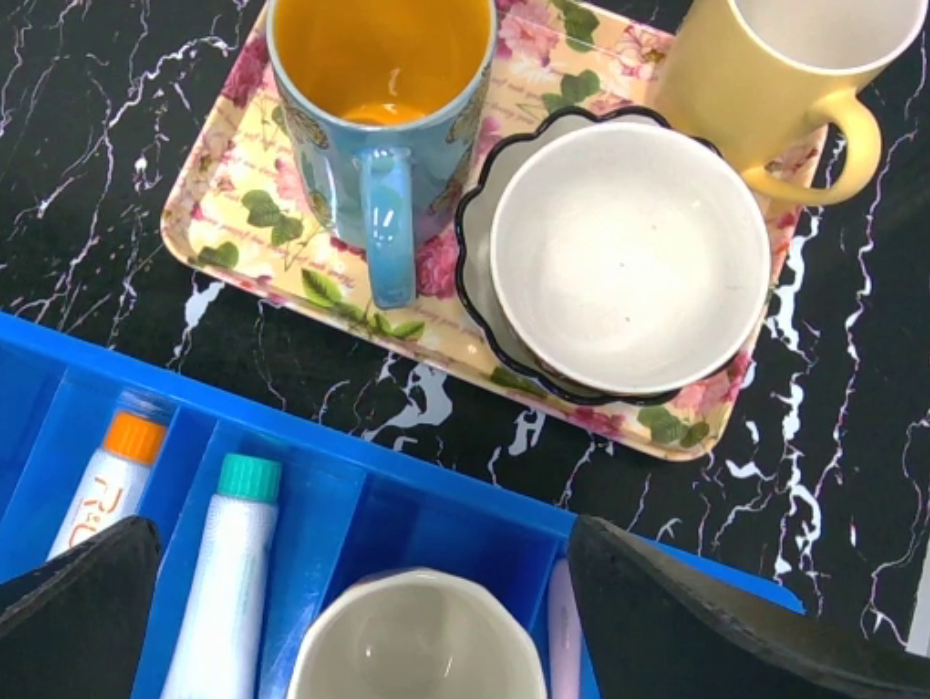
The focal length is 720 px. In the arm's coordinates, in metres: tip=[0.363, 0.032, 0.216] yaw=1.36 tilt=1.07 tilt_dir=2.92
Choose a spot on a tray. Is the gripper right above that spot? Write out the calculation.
Tray: pixel (568, 53)
Going straight down, the gripper lands at: (370, 566)
Gap right in the picture: about 0.110 m
Gap up in the picture: about 0.271 m
Picture right, in the arm's axes = (cos(yaw), sin(yaw)) = (cos(1.36), sin(1.36)) = (0.209, 0.978)
Picture up, in the arm's axes = (-sin(yaw), cos(yaw)) = (-0.978, 0.209)
Move = gap right * picture right + gap up * picture up = 0.110 * (0.209, 0.978) + 0.271 * (-0.978, 0.209) = (-0.242, 0.164) m
Target = tip + move = (0.363, 0.032) + (-0.242, 0.164) = (0.121, 0.196) m
Distance to move = sqrt((-0.242)^2 + 0.164^2) = 0.292 m
Lined up (within 0.02 m)? 0.292 >= 0.02, so no
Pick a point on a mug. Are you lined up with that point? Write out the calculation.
Mug: pixel (757, 72)
Going straight down, the gripper lands at: (370, 566)
Gap right in the picture: about 0.157 m
Gap up in the picture: about 0.189 m
Picture right, in the arm's axes = (cos(yaw), sin(yaw)) = (cos(1.36), sin(1.36)) = (0.209, 0.978)
Picture up, in the arm's axes = (-sin(yaw), cos(yaw)) = (-0.978, 0.209)
Move = gap right * picture right + gap up * picture up = 0.157 * (0.209, 0.978) + 0.189 * (-0.978, 0.209) = (-0.152, 0.193) m
Target = tip + move = (0.363, 0.032) + (-0.152, 0.193) = (0.211, 0.225) m
Distance to move = sqrt((-0.152)^2 + 0.193^2) = 0.246 m
Lined up (within 0.02 m)? 0.246 >= 0.02, so no
